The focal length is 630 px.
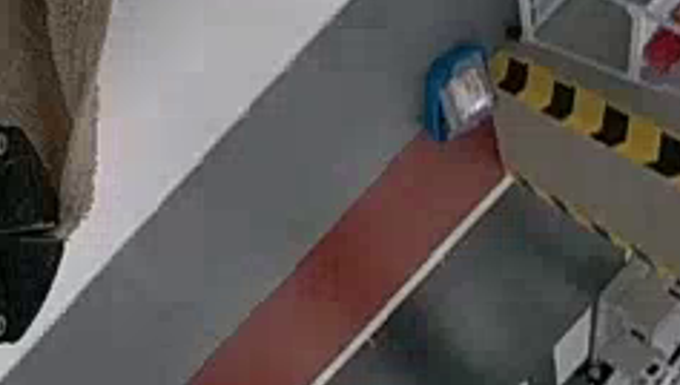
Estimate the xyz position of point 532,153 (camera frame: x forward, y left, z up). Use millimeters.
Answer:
(2565, -745, 148)

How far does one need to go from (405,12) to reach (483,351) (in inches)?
123.47

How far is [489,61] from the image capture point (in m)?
2.327

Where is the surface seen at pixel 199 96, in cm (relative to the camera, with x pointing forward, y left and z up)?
(43.1, 9.9, 6.7)

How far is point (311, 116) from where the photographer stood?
6.028ft

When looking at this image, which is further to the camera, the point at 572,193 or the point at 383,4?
the point at 572,193

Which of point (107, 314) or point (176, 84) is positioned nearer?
point (176, 84)

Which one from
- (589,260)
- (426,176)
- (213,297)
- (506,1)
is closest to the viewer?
(213,297)

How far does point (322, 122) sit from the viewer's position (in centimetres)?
189.0

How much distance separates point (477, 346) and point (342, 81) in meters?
2.886

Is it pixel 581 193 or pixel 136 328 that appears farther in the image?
pixel 581 193

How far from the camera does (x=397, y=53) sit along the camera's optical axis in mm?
1961

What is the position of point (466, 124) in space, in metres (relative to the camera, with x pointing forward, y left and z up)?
(2.177, -0.415, 0.224)

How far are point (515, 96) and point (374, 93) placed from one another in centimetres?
56.9

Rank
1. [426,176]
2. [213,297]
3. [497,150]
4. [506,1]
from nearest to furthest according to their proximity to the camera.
1. [213,297]
2. [506,1]
3. [426,176]
4. [497,150]

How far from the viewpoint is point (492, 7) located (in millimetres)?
2171

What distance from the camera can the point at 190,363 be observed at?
83.34 inches

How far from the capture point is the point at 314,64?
1730mm

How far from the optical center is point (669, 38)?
6.301 ft

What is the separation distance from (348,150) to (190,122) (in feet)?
5.359

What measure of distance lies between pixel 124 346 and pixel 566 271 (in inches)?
143.22

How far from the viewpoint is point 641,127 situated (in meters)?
2.028

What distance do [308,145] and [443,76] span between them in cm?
50.9
